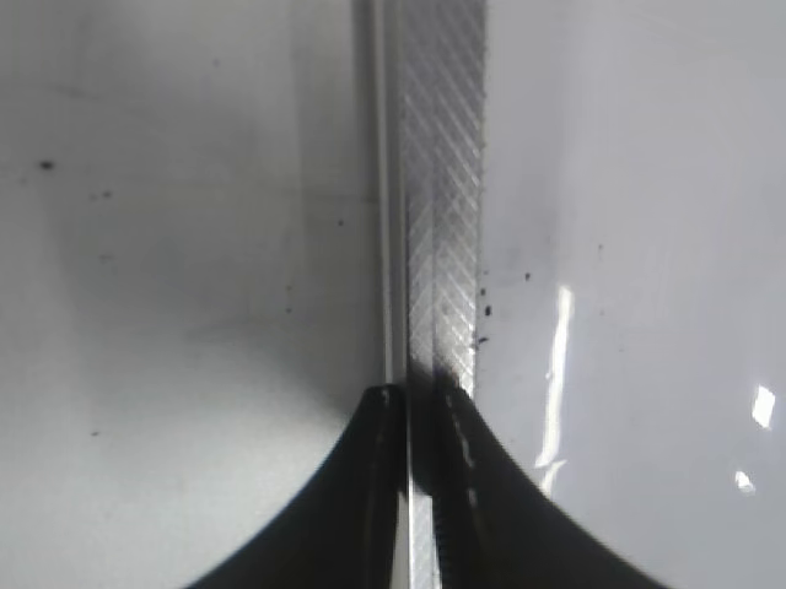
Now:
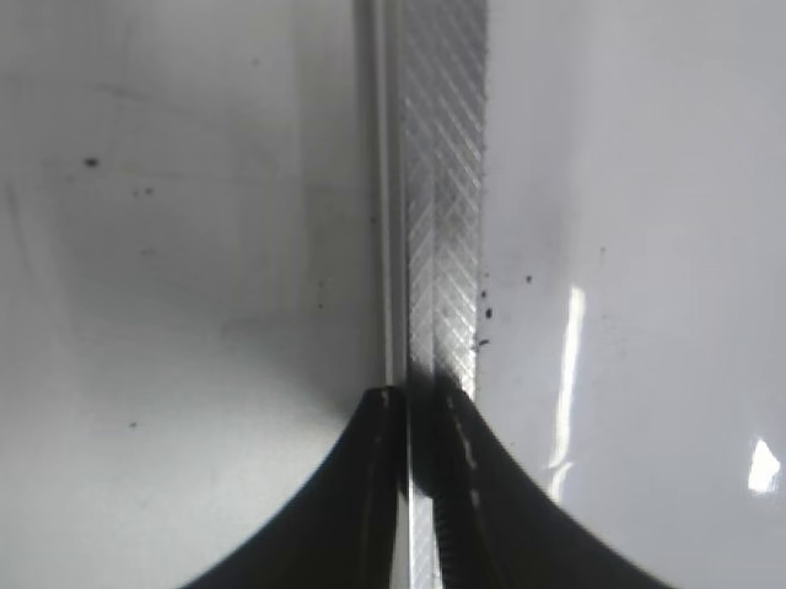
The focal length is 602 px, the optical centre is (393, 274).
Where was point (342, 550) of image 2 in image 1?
on the gripper
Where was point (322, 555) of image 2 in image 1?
on the gripper
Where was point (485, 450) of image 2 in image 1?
on the gripper
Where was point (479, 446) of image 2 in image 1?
on the gripper
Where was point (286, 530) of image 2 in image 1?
on the gripper
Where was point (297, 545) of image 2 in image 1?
on the gripper
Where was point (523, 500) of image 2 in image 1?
on the gripper
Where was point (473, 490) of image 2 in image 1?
on the gripper
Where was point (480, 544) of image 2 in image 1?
on the gripper
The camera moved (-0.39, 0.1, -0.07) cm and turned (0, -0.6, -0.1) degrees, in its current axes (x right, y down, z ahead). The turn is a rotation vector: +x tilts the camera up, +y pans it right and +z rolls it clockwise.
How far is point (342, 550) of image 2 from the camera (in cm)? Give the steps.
Match in image 1: it moves with the camera, so can't triangulate
Depth ≈ 6.8 cm
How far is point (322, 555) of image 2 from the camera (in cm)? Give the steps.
Match in image 1: it moves with the camera, so can't triangulate
Depth ≈ 6.7 cm
